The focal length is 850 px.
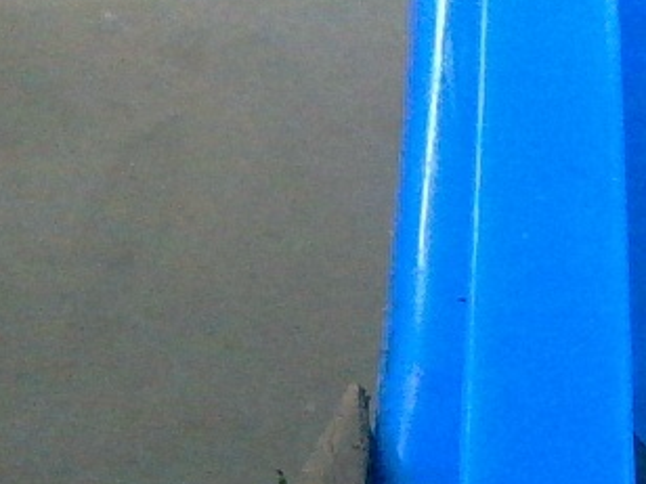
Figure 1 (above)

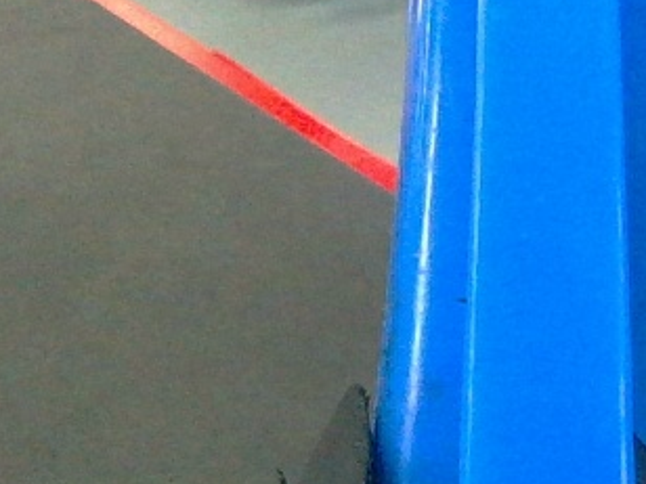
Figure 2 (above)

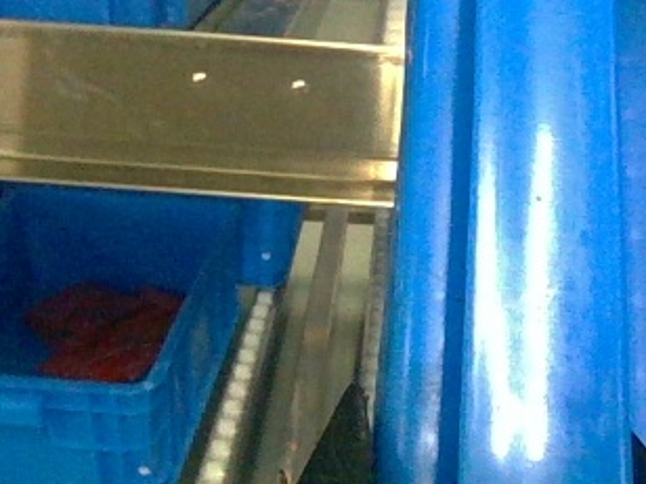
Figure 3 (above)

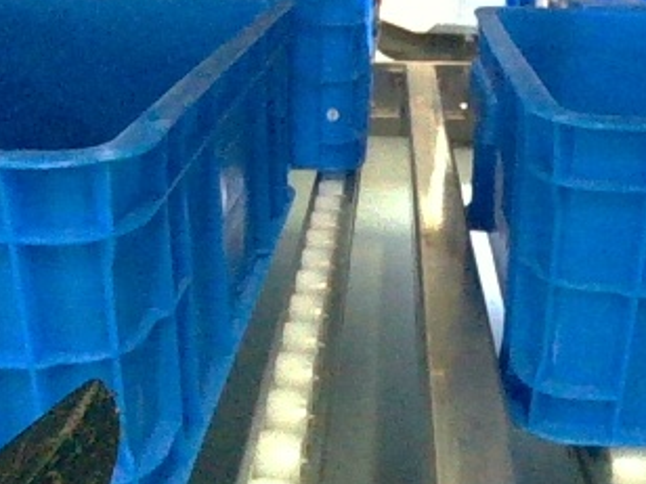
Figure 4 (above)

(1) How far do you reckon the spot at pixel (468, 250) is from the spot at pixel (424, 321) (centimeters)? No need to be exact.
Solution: 13 cm
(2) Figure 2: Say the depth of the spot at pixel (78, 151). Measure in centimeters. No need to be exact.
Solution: 67 cm
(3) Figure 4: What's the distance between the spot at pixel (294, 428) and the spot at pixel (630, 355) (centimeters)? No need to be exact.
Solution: 17 cm
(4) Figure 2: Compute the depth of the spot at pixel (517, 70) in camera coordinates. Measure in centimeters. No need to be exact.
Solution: 8 cm
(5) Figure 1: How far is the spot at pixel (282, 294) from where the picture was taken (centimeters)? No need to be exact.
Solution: 55 cm
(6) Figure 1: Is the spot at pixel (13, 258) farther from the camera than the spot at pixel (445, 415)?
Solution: yes
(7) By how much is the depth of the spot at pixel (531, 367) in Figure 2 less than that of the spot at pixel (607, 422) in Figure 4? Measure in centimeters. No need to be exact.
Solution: 32 cm
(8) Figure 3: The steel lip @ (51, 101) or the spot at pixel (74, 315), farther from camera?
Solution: the spot at pixel (74, 315)
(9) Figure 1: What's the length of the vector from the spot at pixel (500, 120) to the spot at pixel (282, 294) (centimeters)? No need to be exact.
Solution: 47 cm
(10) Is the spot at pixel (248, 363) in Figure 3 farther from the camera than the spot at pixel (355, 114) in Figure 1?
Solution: yes
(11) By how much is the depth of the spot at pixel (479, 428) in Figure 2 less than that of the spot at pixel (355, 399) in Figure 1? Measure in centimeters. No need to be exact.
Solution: 3 cm
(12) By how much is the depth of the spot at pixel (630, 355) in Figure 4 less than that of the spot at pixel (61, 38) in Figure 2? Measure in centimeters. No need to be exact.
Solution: 47 cm
